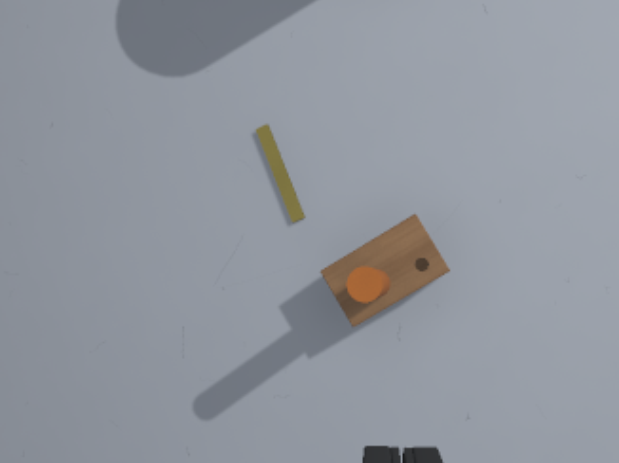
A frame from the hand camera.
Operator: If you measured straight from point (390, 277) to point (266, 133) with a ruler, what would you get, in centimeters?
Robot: 12
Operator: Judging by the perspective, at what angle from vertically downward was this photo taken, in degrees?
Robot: 12
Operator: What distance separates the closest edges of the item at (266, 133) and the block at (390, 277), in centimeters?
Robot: 4
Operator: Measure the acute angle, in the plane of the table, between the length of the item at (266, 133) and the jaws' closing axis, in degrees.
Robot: 68
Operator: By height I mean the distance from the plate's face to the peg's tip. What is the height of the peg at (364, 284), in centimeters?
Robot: 7
